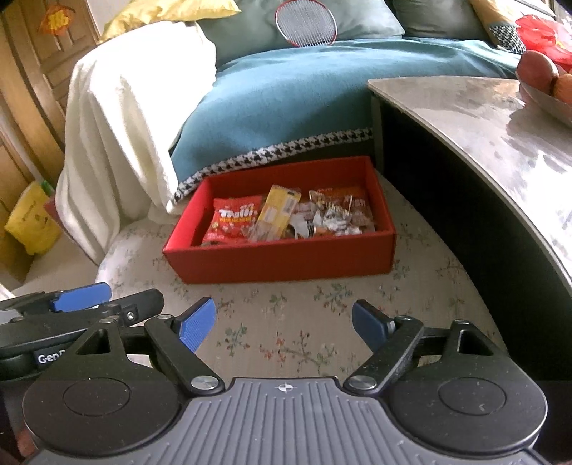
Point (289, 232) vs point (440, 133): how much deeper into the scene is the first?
5.2 in

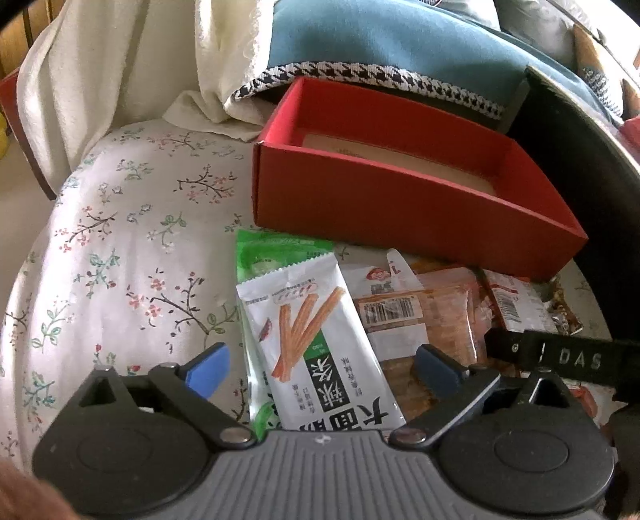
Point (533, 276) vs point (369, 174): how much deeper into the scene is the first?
2.9 in

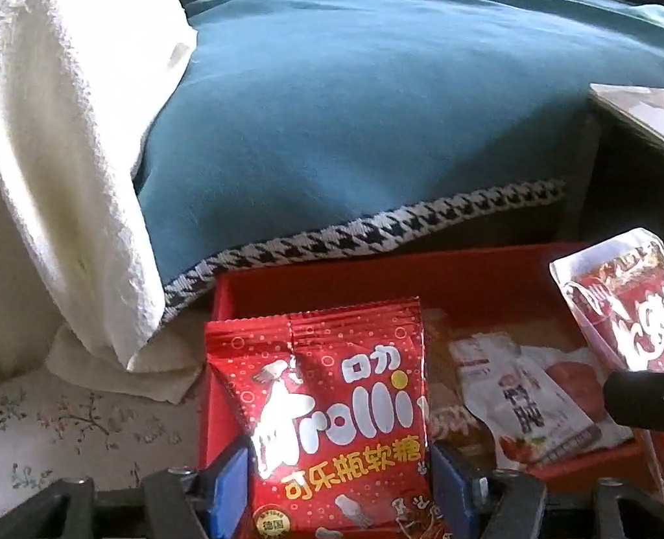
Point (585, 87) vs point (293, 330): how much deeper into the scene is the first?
7.3 in

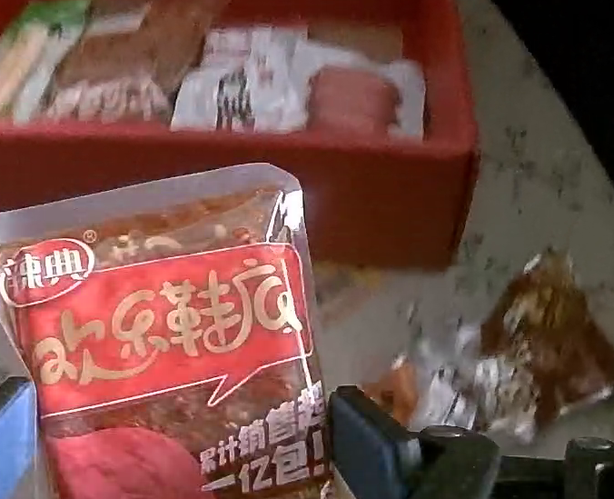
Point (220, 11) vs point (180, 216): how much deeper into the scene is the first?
8.5 in

